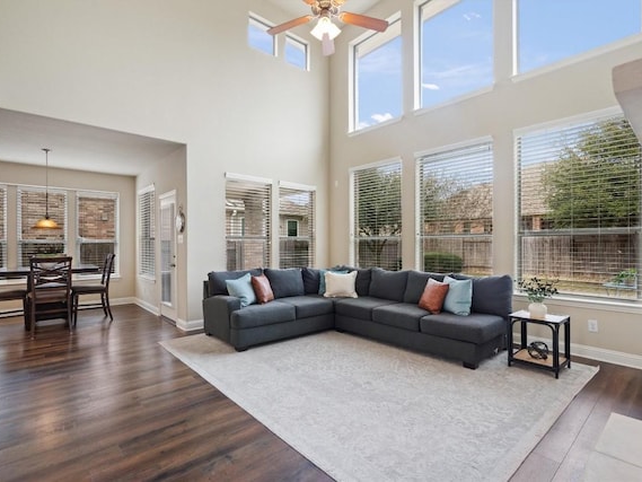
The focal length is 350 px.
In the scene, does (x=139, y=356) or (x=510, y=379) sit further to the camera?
(x=139, y=356)

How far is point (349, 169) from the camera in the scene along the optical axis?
6604 millimetres

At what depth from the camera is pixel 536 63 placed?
4.34m

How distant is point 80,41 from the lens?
422 centimetres

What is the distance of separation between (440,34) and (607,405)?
5156 millimetres

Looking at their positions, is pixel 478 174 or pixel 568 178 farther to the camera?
pixel 478 174

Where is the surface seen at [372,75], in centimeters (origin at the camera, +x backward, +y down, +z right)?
(-645, -303, 94)

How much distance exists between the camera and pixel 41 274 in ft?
16.5

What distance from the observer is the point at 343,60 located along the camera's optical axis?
22.2ft

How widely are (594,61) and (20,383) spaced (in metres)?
6.62

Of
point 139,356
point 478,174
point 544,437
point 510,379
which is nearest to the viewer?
point 544,437

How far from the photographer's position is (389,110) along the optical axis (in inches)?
238

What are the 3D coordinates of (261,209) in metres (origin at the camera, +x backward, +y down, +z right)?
(-6.05, -0.54, -1.03)

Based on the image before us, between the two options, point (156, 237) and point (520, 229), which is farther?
point (156, 237)

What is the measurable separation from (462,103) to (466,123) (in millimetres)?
307

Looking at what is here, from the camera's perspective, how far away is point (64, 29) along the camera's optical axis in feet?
13.5

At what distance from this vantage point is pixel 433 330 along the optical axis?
3.82 m

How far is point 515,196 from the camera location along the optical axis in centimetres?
446

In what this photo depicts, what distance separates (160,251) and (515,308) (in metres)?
5.56

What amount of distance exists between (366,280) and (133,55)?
4.46 metres

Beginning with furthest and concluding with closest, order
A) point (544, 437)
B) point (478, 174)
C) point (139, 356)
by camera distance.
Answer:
1. point (478, 174)
2. point (139, 356)
3. point (544, 437)

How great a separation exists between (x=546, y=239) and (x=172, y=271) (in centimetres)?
541

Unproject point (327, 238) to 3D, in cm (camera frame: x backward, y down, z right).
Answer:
(-697, -4, 13)
